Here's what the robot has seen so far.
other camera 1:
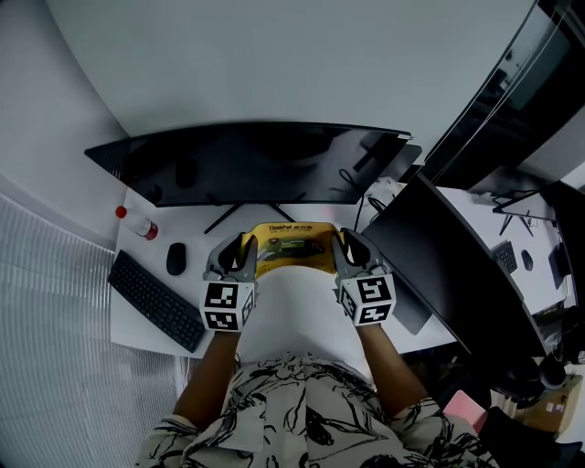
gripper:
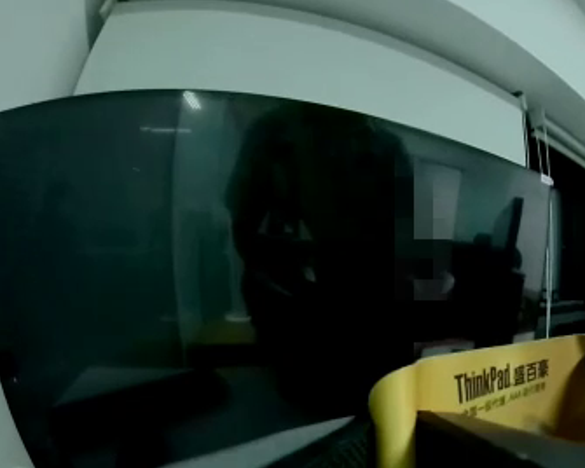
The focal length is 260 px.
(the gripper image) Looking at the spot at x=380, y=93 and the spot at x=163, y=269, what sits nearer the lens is the spot at x=163, y=269.
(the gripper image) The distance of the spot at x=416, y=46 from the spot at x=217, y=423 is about 36.7 in.
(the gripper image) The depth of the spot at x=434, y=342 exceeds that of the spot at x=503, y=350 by 4.4 in.
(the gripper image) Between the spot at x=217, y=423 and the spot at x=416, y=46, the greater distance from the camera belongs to the spot at x=416, y=46.
